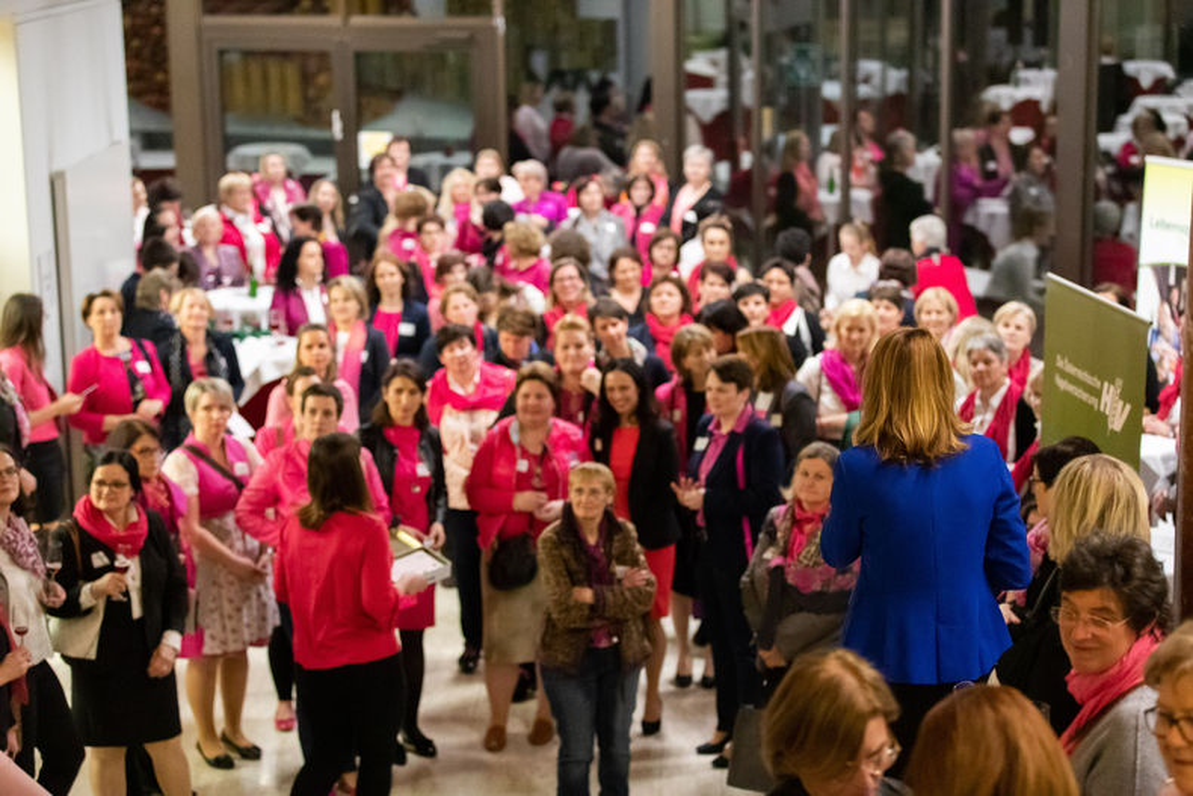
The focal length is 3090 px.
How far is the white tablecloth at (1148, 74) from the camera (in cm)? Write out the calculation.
Opposite edges: (1123, 74), (1176, 74)
True size ≈ 27.6 cm
Apparent size = 1176 − 1123 = 53 px
Depth = focal length × true size ÷ apparent size = 3090 × 27.6 ÷ 53 = 1609.1 cm
